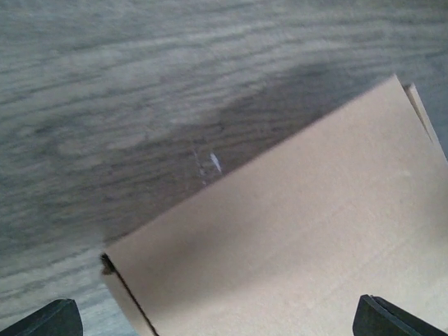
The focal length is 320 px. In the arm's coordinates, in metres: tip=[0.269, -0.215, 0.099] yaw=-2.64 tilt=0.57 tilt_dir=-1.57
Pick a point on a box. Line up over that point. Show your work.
Box: at (239, 287)
Where the gripper would land: (189, 288)
Offset right in the image ~ 0.021 m
Offset up in the image ~ 0.000 m
Image right, in the arm's axes = (cos(yaw), sin(yaw)) = (cos(-2.64), sin(-2.64)) = (-0.877, -0.481)
Image up, in the arm's axes = (-sin(yaw), cos(yaw)) = (0.481, -0.877)
Move = offset right * image right + offset up * image up = 0.021 * (-0.877, -0.481) + 0.000 * (0.481, -0.877) = (-0.018, -0.010) m
Target = tip + move = (0.269, -0.215) + (-0.018, -0.010) = (0.251, -0.225) m
Length of the move = sqrt((-0.018)**2 + (-0.010)**2) = 0.021 m
Lined up already (within 0.02 m)? 0.021 >= 0.02, so no
